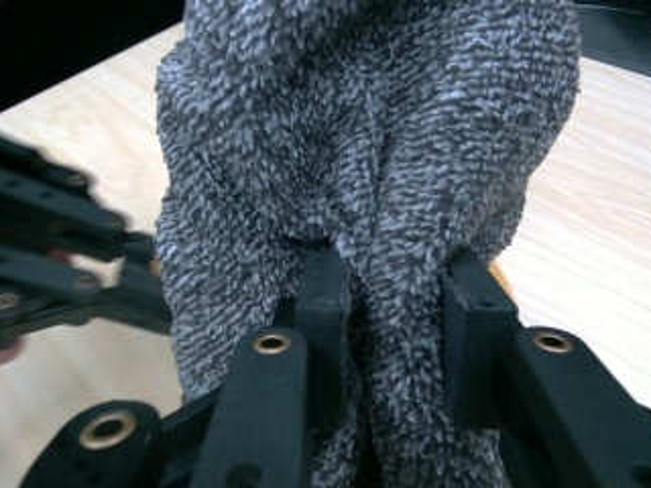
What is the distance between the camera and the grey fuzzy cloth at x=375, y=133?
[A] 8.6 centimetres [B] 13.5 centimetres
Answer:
A
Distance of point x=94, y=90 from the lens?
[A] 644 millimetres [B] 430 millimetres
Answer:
B
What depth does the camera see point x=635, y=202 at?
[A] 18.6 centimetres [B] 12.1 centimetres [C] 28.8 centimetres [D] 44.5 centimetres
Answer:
C
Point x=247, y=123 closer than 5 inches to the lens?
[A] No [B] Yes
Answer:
B
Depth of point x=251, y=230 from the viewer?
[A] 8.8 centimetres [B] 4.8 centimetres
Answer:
A
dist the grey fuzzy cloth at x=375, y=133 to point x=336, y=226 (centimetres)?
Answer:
2.0 centimetres
